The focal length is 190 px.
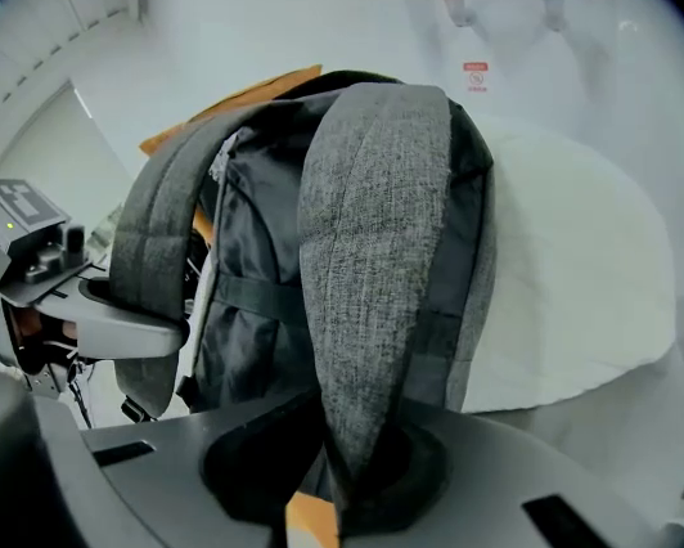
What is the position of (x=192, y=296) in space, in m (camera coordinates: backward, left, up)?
(-0.676, 0.621, -0.084)

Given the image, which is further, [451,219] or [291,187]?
[291,187]

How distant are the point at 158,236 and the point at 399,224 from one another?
0.507ft

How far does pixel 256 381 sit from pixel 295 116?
28.8 centimetres

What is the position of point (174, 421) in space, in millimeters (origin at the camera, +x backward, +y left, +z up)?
(-43, 58, -50)

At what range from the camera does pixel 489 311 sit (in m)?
0.154

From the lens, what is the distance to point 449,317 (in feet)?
0.541

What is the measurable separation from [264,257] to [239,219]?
0.060 meters

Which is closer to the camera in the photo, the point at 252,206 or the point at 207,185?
the point at 252,206

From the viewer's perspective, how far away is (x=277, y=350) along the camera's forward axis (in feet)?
0.602

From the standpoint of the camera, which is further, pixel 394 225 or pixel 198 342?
pixel 198 342

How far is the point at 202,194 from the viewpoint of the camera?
37.1 centimetres

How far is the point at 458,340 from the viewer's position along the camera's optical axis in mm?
162

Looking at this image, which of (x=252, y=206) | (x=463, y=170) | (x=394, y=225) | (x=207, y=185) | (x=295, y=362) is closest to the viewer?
(x=394, y=225)

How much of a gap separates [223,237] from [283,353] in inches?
6.26

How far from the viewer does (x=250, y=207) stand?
205mm

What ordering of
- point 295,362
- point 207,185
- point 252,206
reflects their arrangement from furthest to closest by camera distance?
point 207,185, point 252,206, point 295,362

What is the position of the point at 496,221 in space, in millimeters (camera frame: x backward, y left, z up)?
(-145, -135, 47)

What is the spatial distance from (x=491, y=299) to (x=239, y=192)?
28.7 cm

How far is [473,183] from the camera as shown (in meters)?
0.141

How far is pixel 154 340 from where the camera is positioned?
0.094m

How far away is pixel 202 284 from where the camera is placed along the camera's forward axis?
0.404m

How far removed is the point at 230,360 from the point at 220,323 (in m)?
0.048
